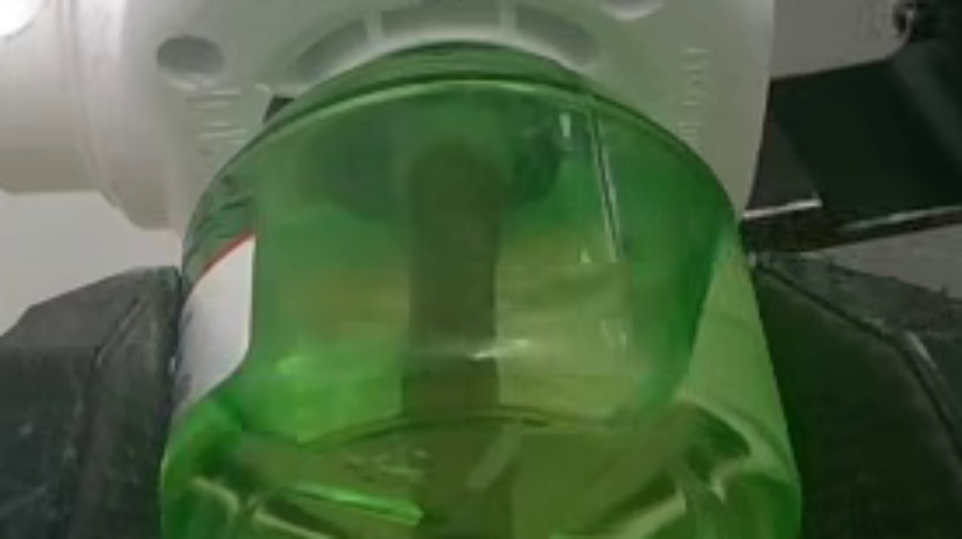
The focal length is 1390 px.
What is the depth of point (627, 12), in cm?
9.4
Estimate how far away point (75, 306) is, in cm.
8.6
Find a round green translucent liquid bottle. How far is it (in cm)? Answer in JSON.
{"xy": [481, 449], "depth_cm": 7.9}
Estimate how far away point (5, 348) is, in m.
0.080
